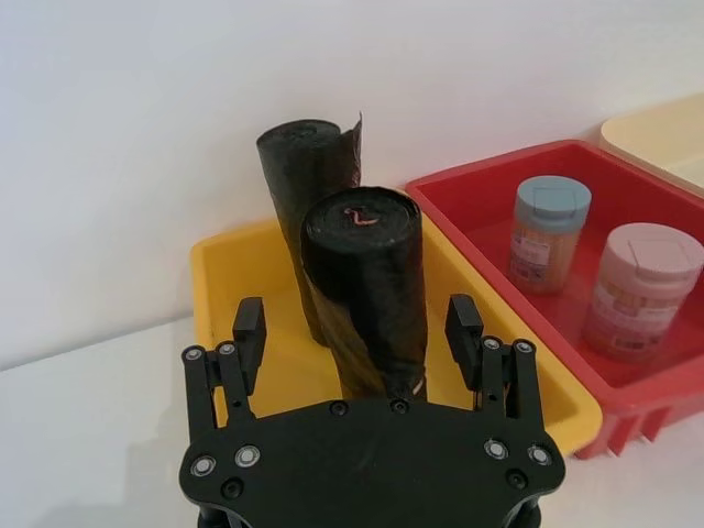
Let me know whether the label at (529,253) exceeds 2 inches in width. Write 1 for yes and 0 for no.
0
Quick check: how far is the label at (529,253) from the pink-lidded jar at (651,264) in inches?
3.7 inches.
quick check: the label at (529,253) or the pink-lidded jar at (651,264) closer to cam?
The pink-lidded jar.
